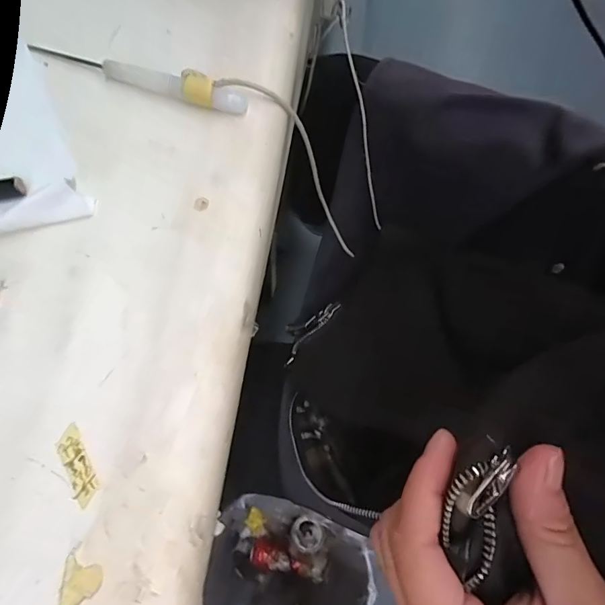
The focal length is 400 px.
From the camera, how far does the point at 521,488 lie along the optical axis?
0.146 metres

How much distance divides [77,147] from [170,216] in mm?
65

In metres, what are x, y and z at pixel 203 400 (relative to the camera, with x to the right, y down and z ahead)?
(-0.047, 0.046, 0.192)

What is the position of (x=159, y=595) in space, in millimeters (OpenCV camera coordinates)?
(-61, 125, 172)

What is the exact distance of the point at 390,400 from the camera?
23.9 centimetres

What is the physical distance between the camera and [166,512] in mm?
180

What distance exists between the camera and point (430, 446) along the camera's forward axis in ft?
0.528

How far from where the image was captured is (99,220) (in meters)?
0.210

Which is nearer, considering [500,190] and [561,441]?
[561,441]

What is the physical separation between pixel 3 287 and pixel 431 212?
341mm

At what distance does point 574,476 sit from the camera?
0.503 ft

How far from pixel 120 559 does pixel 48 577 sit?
1.19 inches

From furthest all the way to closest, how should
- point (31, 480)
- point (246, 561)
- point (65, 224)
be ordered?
point (246, 561)
point (65, 224)
point (31, 480)

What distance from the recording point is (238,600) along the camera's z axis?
2.261 ft

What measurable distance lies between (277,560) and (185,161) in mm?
791

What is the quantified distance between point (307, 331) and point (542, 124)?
28.3cm

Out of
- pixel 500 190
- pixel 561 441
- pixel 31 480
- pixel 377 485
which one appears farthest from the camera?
pixel 500 190

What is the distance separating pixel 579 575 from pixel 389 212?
0.327m

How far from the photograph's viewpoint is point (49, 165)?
214 mm

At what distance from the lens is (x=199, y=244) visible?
0.209 metres

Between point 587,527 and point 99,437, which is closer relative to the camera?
point 587,527

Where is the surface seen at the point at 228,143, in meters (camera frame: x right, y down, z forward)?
(-0.041, -0.088, 0.225)
